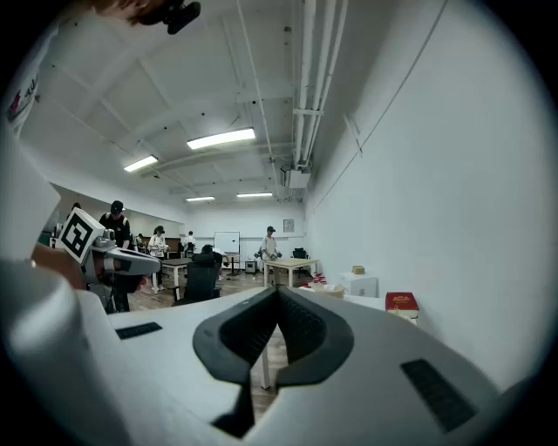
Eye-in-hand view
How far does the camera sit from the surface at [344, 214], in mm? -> 1818 mm.
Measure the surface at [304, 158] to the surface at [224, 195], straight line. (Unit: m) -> 4.31 m.
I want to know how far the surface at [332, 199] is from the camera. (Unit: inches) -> 91 in.
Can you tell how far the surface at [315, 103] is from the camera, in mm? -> 1275 mm.
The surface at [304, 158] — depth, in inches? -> 97 in.
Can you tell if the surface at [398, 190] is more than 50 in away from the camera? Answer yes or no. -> No.
